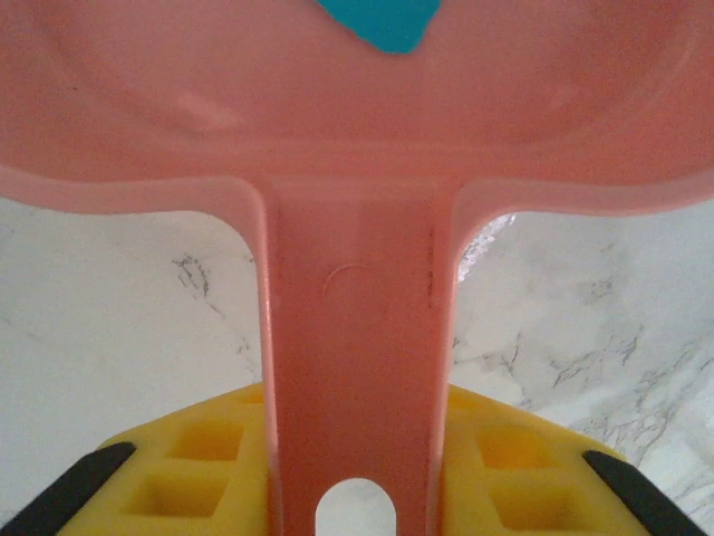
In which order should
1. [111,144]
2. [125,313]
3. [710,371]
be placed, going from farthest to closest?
[710,371], [125,313], [111,144]

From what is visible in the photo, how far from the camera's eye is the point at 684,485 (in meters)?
0.186

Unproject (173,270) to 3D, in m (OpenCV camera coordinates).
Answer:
(-0.050, 0.001, 0.119)

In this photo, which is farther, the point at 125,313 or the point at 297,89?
the point at 125,313

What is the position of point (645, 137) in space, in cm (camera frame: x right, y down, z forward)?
(4.9, -2.2, 7.3)

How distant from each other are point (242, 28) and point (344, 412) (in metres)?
0.075

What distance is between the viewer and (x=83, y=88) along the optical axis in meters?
0.082

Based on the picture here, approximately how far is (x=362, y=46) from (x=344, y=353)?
0.206 feet

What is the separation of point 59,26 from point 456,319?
0.118m

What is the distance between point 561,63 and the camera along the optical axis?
8.7 cm

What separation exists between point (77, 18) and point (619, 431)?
0.207 meters

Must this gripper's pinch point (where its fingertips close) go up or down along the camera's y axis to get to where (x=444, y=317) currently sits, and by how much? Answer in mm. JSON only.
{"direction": "up", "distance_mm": 23}

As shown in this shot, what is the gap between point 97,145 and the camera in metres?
0.077

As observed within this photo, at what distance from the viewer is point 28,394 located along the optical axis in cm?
14.0

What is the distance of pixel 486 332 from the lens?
5.38 inches

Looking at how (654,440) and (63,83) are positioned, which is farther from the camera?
(654,440)

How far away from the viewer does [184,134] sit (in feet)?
0.291

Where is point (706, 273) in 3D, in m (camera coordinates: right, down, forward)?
(0.105, 0.002, 0.129)

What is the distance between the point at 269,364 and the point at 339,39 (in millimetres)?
66

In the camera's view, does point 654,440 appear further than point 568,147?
Yes

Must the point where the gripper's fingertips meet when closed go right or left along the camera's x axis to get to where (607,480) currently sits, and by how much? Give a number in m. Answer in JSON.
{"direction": "right", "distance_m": 0.032}

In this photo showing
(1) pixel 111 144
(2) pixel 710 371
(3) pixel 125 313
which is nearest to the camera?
(1) pixel 111 144

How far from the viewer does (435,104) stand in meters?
0.090

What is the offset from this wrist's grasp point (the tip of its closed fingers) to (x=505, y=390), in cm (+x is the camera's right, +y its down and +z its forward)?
(5.1, 1.3, 5.5)

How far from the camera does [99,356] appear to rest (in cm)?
13.3

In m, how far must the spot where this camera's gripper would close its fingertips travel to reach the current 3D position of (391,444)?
0.031

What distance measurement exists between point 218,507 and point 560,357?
12.4cm
